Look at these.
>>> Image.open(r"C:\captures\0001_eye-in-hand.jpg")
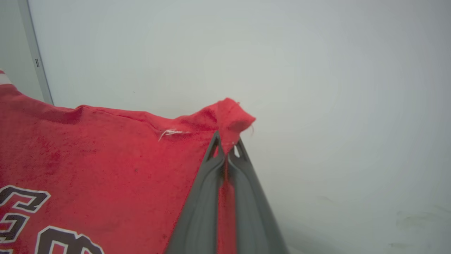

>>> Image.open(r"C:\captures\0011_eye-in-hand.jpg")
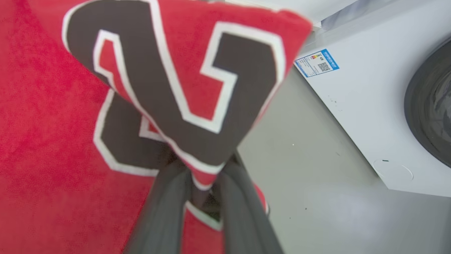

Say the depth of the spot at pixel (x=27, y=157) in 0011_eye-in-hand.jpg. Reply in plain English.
I'd say 13.8 cm.
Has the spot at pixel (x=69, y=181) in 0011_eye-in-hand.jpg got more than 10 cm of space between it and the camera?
yes
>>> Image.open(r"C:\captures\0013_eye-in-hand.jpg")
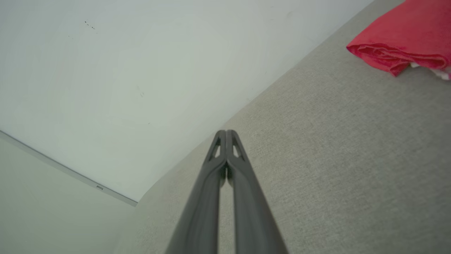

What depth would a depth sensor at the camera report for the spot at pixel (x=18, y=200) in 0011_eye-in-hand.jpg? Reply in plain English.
Its depth is about 13.2 cm.
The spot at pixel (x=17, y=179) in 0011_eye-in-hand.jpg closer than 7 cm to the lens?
no
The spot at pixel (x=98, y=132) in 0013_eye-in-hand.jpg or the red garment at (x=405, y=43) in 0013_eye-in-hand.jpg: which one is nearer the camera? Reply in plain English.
Pretty sure it's the red garment at (x=405, y=43) in 0013_eye-in-hand.jpg.
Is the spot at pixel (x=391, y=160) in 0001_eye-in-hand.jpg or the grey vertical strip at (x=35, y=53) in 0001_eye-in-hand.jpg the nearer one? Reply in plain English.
The spot at pixel (x=391, y=160) in 0001_eye-in-hand.jpg is closer to the camera.
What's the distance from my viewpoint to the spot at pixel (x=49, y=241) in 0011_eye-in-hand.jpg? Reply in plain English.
That's 12.9 cm.
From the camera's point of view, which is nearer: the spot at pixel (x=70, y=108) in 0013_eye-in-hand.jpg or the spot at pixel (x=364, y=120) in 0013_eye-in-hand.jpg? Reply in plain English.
the spot at pixel (x=364, y=120) in 0013_eye-in-hand.jpg
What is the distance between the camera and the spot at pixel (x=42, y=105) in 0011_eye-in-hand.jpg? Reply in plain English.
Maybe 13.9 cm.
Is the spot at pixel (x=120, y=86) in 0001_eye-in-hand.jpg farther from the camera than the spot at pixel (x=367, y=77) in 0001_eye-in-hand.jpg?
yes
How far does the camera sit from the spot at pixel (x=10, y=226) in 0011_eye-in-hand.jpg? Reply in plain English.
It's 12.6 cm away.
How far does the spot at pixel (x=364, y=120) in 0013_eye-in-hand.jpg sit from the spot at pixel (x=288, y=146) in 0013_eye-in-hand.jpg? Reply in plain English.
roughly 9.4 cm
